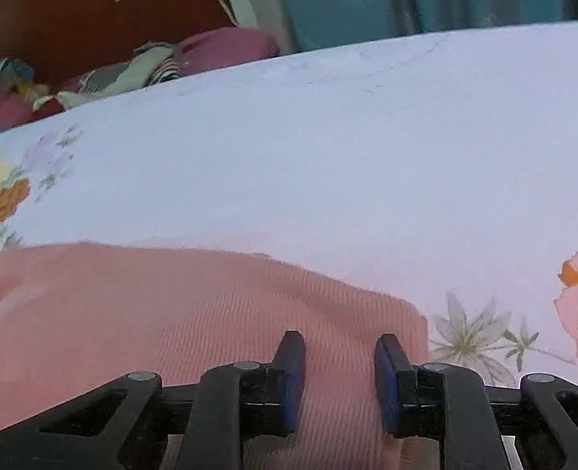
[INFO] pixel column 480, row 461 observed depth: 6.0cm
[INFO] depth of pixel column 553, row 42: 29.8cm
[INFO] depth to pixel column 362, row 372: 12.9cm
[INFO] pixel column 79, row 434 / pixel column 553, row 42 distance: 36.8cm
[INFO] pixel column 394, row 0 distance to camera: 105.2cm
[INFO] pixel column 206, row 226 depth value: 25.7cm
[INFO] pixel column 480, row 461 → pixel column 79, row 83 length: 144.7cm
